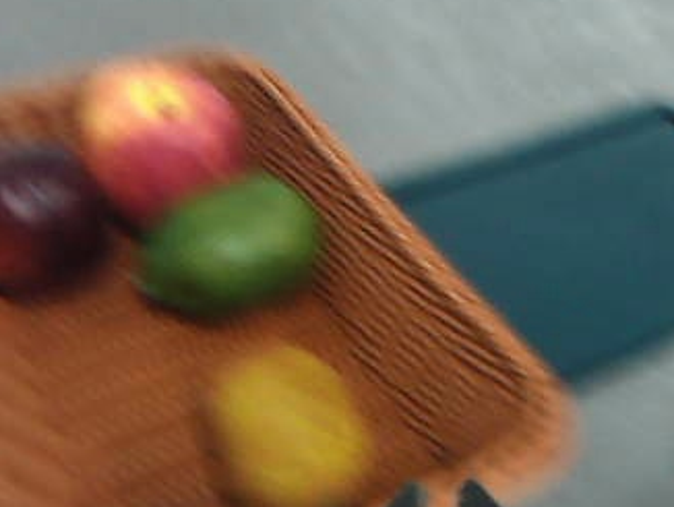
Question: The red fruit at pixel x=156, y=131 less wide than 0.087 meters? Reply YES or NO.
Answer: YES

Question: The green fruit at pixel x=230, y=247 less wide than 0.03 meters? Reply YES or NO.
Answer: NO

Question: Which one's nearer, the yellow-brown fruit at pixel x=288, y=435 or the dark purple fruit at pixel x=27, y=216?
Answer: the yellow-brown fruit

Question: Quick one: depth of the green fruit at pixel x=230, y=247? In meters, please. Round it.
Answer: 0.40 meters

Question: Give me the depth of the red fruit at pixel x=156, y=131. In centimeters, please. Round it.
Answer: 41 centimeters

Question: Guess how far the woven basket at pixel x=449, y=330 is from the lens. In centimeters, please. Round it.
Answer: 37 centimeters

